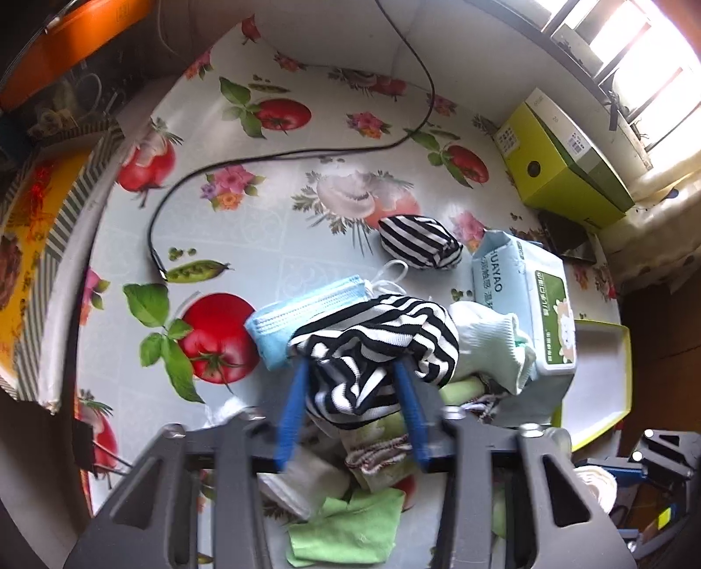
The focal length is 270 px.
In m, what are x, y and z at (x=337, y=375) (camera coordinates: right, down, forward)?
(-0.005, 0.035, 0.112)

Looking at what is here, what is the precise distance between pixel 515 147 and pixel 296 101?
32.2 cm

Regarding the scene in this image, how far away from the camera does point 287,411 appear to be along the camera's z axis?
77 millimetres

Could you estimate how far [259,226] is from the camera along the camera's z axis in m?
0.209

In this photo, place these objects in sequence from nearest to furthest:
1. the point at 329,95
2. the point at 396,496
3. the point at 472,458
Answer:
the point at 472,458, the point at 396,496, the point at 329,95

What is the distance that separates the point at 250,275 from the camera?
0.645 feet

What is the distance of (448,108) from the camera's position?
1.123 ft

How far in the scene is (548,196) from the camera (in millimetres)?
289

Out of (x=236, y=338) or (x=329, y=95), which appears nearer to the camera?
(x=236, y=338)

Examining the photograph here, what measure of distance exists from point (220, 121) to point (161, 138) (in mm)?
72

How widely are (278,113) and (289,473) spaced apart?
1.139 ft

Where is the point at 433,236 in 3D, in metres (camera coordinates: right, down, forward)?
(0.068, -0.047, 0.207)

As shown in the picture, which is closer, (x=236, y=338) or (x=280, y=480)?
(x=280, y=480)

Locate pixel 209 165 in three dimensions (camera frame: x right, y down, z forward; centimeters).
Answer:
(-13.2, -12.3, 21.1)

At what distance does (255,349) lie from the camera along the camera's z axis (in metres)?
0.182

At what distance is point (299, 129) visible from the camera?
25.2 centimetres

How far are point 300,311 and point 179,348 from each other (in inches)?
3.97

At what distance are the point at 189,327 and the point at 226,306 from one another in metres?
0.034

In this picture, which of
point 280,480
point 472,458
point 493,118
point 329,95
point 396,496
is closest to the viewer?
point 472,458

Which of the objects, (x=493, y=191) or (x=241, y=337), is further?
(x=493, y=191)

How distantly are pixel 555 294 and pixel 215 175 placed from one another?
1.069ft

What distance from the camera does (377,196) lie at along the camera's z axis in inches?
9.72

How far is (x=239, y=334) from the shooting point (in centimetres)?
18.2
